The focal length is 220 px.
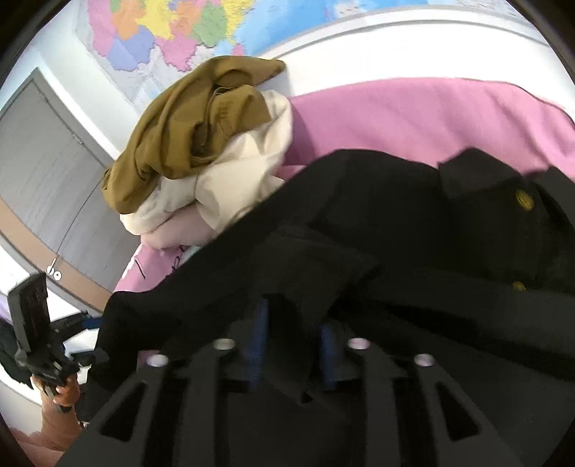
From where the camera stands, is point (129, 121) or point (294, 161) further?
point (129, 121)

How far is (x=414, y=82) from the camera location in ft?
0.54

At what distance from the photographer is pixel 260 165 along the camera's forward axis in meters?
0.21

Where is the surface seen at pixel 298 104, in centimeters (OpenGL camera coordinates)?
(1.4, 21.2, -27.7)

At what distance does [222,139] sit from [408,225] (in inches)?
7.62

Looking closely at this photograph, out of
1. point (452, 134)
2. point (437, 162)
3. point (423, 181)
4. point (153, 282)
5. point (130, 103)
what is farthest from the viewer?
point (130, 103)

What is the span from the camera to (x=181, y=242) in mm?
286

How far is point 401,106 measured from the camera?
19.4 cm

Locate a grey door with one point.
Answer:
(47, 172)

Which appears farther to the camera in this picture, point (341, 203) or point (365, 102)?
point (365, 102)

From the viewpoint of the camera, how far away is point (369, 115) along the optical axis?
9.05 inches

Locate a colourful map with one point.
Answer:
[172, 32]

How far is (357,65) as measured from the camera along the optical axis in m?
0.19

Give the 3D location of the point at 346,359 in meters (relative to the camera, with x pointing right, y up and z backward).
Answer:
(0.022, -0.043, -0.075)

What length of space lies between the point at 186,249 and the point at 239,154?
0.17 meters

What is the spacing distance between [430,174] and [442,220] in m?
0.05

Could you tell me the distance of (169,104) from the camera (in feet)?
0.53

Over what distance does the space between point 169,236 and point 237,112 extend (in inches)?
7.83

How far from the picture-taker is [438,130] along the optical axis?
18.4 cm
